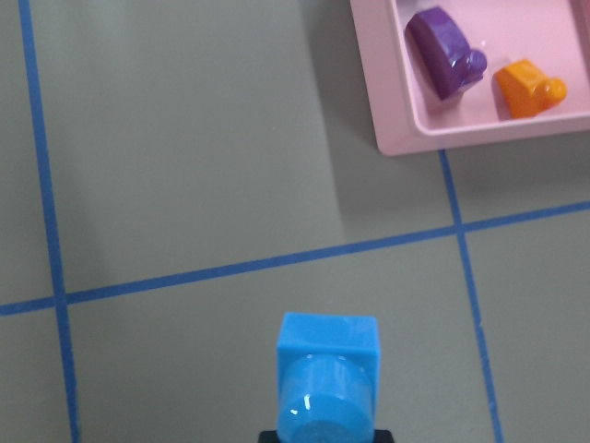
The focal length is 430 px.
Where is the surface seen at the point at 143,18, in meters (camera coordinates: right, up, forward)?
(-0.151, 0.204, 0.426)

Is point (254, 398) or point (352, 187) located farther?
point (352, 187)

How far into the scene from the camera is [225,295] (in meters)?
0.41

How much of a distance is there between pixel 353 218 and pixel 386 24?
183 millimetres

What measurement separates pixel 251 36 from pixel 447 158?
9.70 inches

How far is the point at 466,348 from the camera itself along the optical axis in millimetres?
450

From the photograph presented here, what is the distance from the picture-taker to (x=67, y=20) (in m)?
0.41

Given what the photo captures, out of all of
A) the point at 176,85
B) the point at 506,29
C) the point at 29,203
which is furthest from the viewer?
the point at 506,29

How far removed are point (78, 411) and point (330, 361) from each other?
328mm

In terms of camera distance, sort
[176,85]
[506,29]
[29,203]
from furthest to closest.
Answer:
[506,29] → [176,85] → [29,203]

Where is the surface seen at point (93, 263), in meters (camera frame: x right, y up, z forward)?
(-0.185, -0.036, 0.392)

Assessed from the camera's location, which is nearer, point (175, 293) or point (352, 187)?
point (175, 293)

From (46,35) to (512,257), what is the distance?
526 millimetres

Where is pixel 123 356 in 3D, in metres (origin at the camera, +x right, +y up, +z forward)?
(-0.155, -0.120, 0.388)

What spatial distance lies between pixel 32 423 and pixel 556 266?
1.793 feet

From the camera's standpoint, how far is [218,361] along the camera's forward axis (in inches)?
15.85

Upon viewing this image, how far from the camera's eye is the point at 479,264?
0.46m

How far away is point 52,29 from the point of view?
1.340 feet

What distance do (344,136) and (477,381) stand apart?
0.958ft

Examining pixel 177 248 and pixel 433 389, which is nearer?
pixel 177 248

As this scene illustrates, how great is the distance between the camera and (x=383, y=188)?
1.483 ft

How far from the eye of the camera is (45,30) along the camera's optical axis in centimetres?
40.7

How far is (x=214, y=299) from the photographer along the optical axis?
1.339ft
